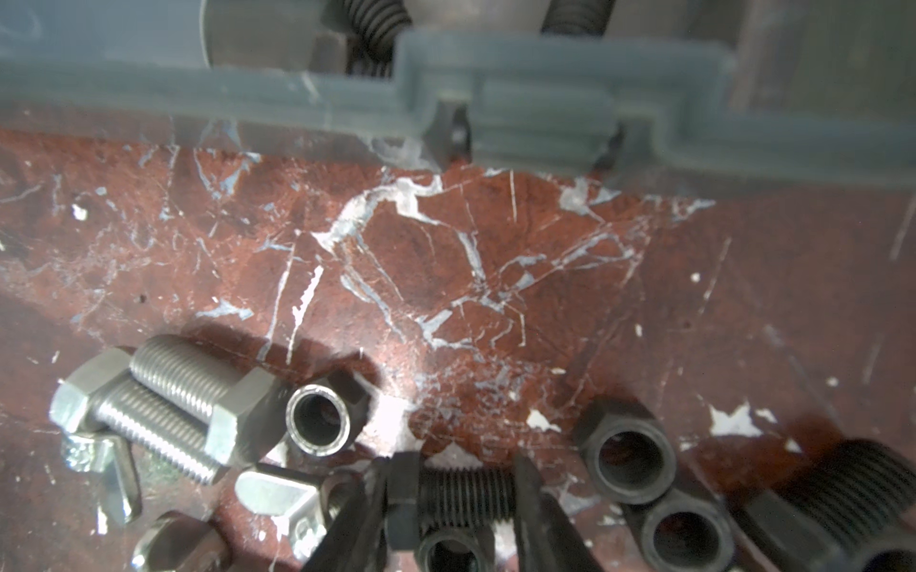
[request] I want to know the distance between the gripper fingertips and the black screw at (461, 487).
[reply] The gap is 0.7 cm.
